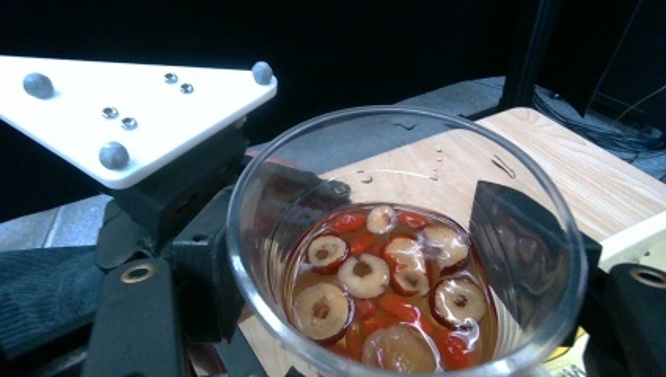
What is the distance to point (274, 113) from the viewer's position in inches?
48.64

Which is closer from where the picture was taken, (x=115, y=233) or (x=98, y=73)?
(x=98, y=73)

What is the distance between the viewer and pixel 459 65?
139.6 cm

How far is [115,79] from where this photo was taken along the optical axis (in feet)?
0.336

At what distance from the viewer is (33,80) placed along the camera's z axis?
0.299 feet

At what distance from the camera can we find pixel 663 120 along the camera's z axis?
3.845 feet

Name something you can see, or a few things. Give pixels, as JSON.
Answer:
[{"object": "cup", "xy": [393, 289]}]

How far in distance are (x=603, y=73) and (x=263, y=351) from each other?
1434 millimetres

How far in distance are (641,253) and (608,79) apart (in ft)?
4.438

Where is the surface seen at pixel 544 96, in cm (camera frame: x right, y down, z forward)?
(89.5, -38.7, 143.3)

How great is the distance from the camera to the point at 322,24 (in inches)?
43.48

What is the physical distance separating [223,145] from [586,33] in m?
1.485

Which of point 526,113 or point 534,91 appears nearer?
point 526,113

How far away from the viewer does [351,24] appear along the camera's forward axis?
113.8cm

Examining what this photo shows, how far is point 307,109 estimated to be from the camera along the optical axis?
1.273 metres

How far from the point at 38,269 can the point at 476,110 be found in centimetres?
161.7

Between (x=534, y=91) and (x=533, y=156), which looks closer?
(x=533, y=156)

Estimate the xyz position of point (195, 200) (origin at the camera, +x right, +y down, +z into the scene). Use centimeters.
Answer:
(-5.1, 0.5, 12.7)
